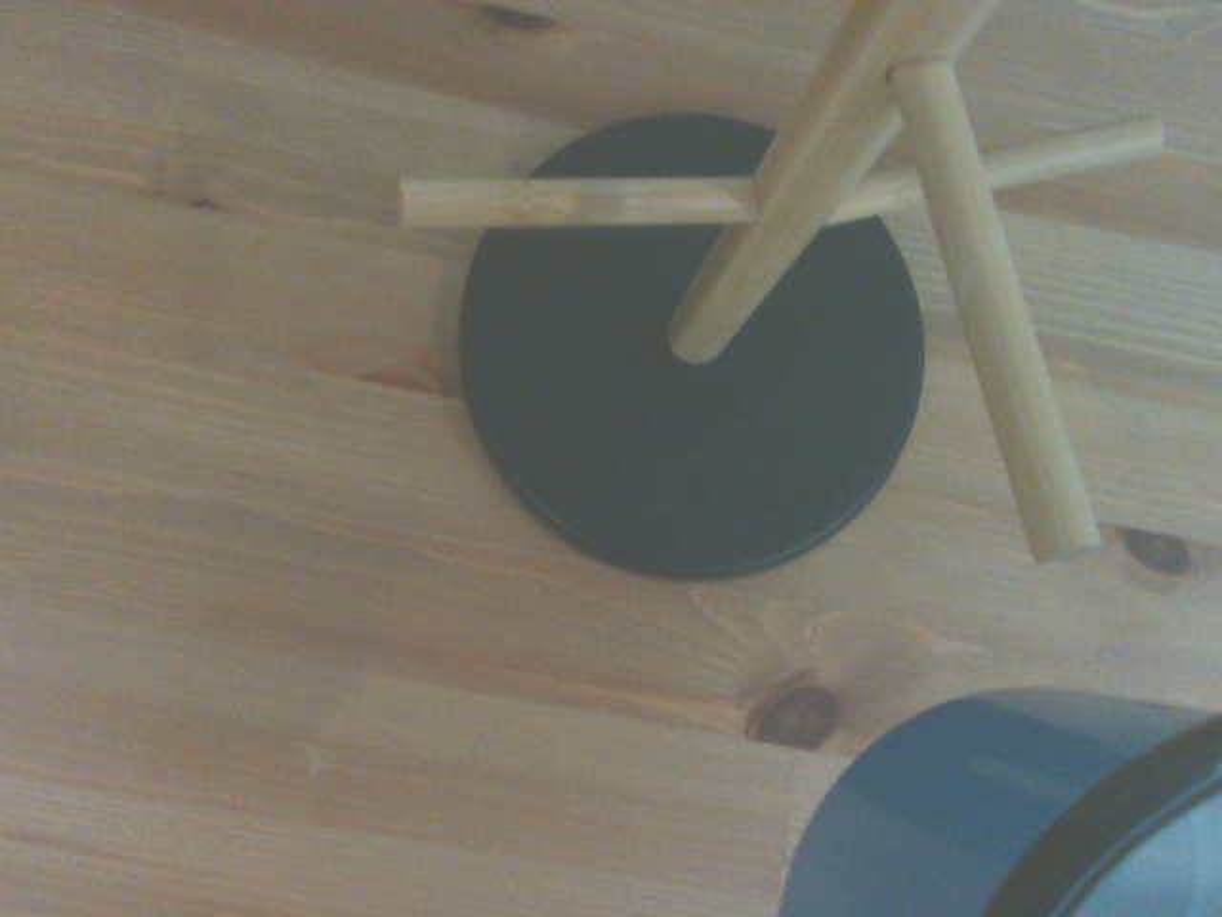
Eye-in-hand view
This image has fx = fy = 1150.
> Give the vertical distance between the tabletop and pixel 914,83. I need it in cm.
~19.6 centimeters
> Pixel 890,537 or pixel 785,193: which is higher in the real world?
pixel 785,193
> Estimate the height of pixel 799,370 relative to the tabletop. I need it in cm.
~1.5 centimeters
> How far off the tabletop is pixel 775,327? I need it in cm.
~1.5 centimeters
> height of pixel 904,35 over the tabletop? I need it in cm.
~20.1 centimeters
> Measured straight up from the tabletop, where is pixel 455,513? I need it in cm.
~0.0 centimeters
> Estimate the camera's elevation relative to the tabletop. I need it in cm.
~37.8 centimeters
